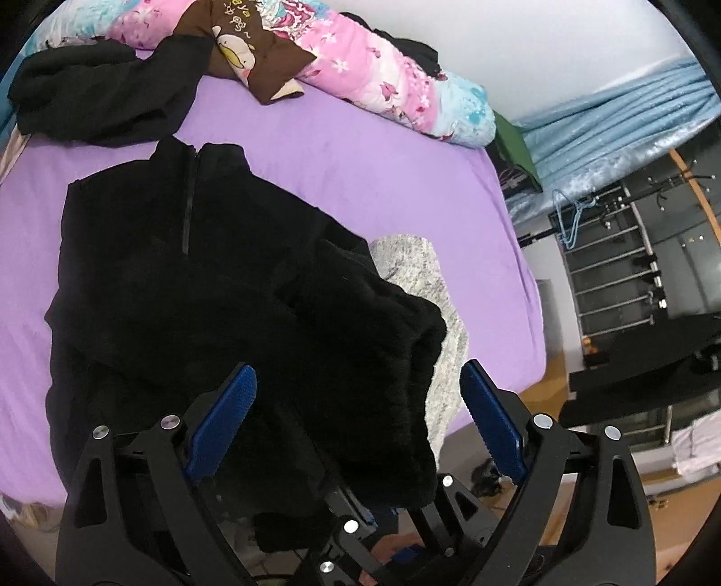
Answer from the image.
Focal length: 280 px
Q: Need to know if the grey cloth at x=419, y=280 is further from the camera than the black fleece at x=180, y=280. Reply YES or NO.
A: YES
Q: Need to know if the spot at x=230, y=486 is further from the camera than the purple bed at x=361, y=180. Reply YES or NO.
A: NO
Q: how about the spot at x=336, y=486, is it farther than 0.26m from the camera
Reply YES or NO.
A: NO
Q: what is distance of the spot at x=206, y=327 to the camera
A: approximately 33.9cm
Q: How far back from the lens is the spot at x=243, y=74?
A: approximately 50.1cm
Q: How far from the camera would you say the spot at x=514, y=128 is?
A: approximately 129.0cm
